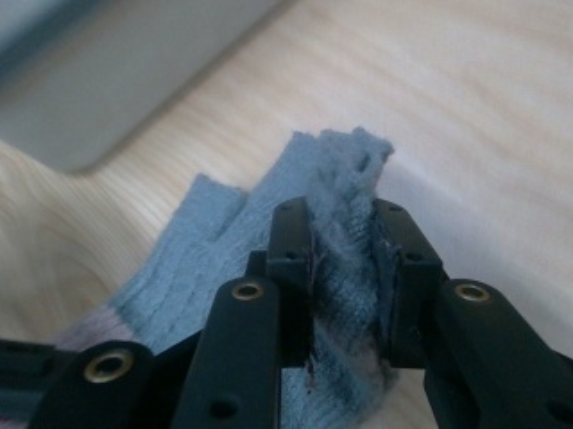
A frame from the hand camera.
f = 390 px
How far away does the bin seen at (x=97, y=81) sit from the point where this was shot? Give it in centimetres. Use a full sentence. In camera coordinates, the bin seen at (x=97, y=81) has a depth of 21.3 centimetres.
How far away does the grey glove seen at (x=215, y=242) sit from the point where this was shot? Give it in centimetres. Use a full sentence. In camera coordinates, the grey glove seen at (x=215, y=242) has a depth of 15.5 centimetres.
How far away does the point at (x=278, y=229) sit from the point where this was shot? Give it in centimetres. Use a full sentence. In camera coordinates, the point at (x=278, y=229) has a depth of 9.0 centimetres.
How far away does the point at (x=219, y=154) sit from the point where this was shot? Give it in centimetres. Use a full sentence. In camera coordinates, the point at (x=219, y=154) has a depth of 22.6 centimetres.
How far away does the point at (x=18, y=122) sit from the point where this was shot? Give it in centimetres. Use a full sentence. In camera coordinates, the point at (x=18, y=122) has a depth of 20.2 centimetres.
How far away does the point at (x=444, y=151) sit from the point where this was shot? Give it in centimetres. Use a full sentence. In camera coordinates, the point at (x=444, y=151) has a depth of 18.7 centimetres.
